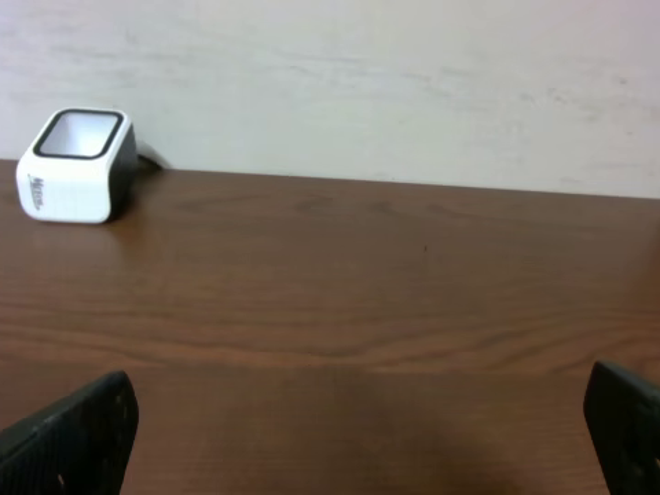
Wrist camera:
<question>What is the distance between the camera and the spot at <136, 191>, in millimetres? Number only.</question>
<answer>545</answer>
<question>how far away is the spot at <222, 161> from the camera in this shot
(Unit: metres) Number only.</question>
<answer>0.609</answer>
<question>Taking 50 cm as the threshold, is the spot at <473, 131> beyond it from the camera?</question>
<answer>Yes</answer>
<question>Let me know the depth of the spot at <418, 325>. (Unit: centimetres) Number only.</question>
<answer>37.2</answer>
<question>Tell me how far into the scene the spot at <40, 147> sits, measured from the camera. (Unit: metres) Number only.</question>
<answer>0.463</answer>
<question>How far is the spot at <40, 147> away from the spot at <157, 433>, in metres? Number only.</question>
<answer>0.344</answer>
